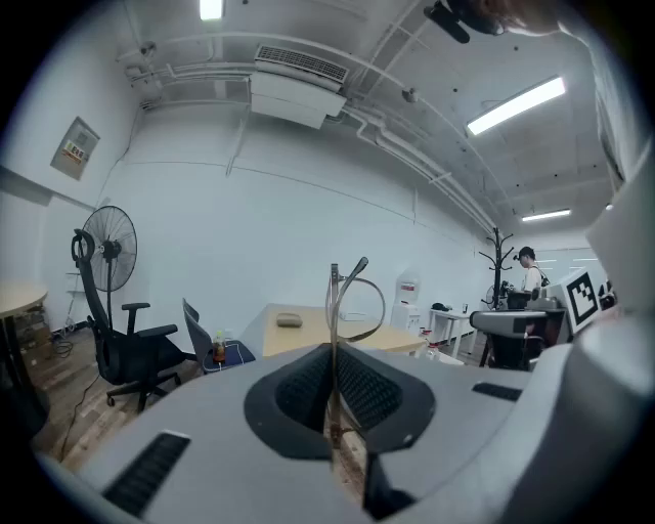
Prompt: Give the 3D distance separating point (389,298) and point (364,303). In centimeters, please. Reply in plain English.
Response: A string stretched from point (389,298) to point (364,303) would measure 40.1 centimeters.

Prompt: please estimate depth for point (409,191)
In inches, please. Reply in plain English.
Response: Point (409,191) sits 86.4 inches from the camera.

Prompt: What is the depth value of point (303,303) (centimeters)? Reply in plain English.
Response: Seen from the camera, point (303,303) lies at a depth of 160.3 centimeters.

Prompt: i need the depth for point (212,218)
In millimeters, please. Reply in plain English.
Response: The estimated depth of point (212,218) from the camera is 1291 millimeters.

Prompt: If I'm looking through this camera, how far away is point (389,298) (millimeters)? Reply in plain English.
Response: Relative to the camera, point (389,298) sits at a depth of 1994 millimeters.

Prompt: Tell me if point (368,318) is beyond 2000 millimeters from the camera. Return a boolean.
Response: False

